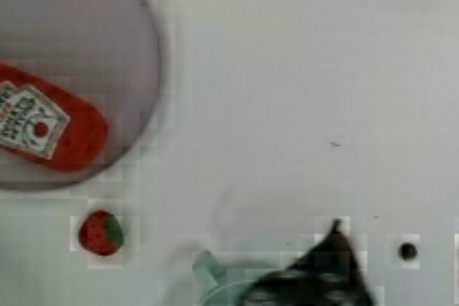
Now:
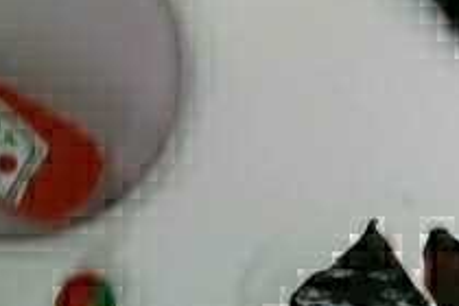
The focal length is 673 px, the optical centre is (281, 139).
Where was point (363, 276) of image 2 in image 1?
on the gripper
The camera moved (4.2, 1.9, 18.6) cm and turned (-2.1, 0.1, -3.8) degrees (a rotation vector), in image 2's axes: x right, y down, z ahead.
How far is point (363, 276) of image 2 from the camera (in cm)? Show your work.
Match in image 1: it moves with the camera, so can't triangulate
Depth by eye ≈ 13.5 cm
